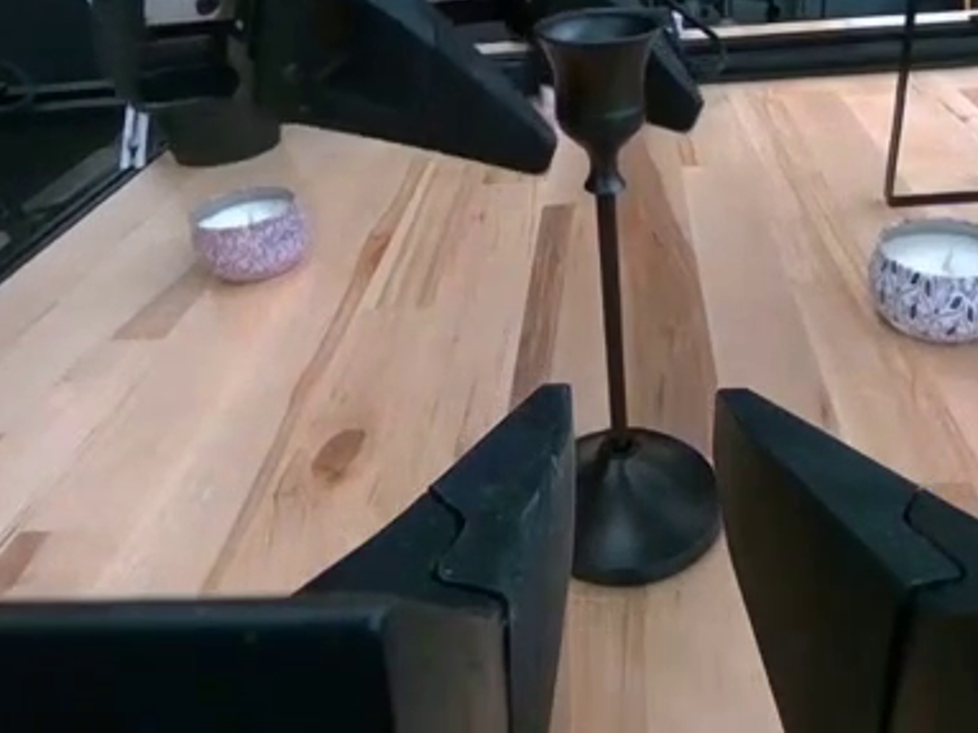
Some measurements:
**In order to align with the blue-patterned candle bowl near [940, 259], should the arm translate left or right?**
Right

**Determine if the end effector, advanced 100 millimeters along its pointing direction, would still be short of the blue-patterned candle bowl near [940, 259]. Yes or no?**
Yes

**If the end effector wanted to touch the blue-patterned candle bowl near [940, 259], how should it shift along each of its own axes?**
Right 149 millimeters; down 67 millimeters; forward 252 millimeters

